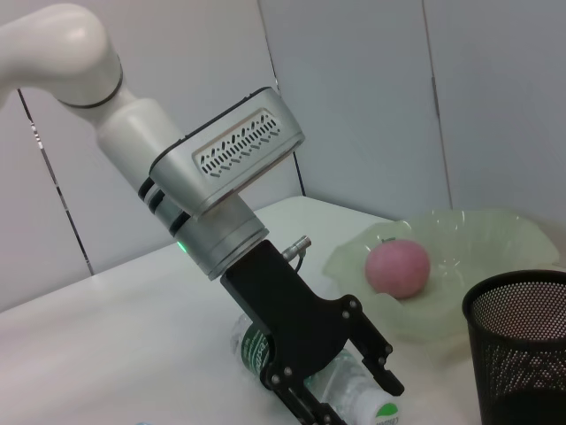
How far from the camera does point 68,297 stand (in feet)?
2.619

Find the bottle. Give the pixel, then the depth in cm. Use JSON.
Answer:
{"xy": [354, 393], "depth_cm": 36.9}

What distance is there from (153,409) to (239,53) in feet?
2.051

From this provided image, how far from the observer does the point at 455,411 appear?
0.403 metres

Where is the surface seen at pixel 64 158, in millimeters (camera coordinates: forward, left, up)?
(822, 342, 84)

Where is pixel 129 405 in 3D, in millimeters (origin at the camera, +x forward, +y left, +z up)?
(507, 149, -180)

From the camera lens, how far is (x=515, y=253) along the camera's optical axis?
1.782 feet

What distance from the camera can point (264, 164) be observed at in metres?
0.333

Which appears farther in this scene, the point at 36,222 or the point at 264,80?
the point at 264,80

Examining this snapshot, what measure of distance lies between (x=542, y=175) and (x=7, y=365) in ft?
2.066

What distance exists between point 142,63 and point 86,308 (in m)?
0.385

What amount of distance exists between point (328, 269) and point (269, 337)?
21.1 centimetres

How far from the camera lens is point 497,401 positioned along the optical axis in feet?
1.080

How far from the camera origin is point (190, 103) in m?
0.897

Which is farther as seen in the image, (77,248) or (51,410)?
(77,248)

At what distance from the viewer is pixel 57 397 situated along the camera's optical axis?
547 millimetres

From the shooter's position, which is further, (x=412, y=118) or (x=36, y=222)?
(x=36, y=222)

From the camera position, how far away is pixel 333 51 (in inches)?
30.46
